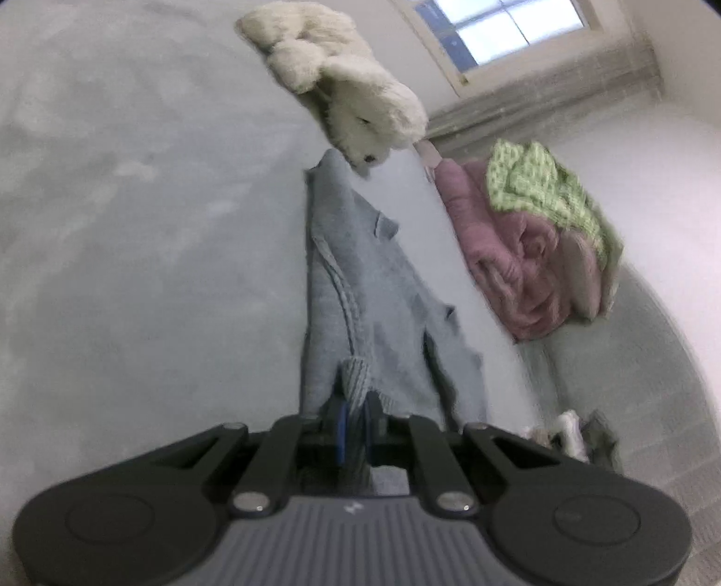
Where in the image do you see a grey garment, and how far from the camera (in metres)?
(356, 279), 0.206 metres

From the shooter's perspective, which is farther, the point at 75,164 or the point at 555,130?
the point at 555,130

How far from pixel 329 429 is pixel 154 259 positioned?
3.28 inches

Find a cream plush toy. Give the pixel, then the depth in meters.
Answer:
[342,78], 0.334 meters

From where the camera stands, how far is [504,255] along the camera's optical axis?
0.95 metres

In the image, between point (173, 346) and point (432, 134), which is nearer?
point (173, 346)

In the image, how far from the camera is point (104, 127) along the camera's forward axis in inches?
4.02

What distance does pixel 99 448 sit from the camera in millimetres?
64

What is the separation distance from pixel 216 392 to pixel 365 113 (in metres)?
0.36

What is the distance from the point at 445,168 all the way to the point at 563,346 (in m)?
0.80

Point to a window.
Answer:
(501, 22)

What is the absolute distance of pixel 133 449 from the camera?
7.2 centimetres

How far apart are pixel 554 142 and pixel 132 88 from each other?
2701 millimetres

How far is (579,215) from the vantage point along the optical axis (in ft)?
3.11

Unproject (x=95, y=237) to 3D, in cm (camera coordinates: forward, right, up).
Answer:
(8.7, -8.5, 1.9)

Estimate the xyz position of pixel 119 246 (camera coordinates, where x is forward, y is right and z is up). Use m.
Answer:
(0.095, -0.080, 0.017)

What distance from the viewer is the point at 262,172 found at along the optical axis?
0.20 meters

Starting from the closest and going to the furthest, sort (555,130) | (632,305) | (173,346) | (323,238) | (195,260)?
(173,346) < (195,260) < (323,238) < (632,305) < (555,130)

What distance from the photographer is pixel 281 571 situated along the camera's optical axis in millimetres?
39

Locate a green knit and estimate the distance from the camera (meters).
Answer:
[548,189], 1.018 meters

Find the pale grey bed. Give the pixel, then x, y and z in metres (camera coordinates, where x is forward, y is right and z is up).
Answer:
(123, 199), at (0.103, -0.086, 0.036)

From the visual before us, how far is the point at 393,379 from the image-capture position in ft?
0.69
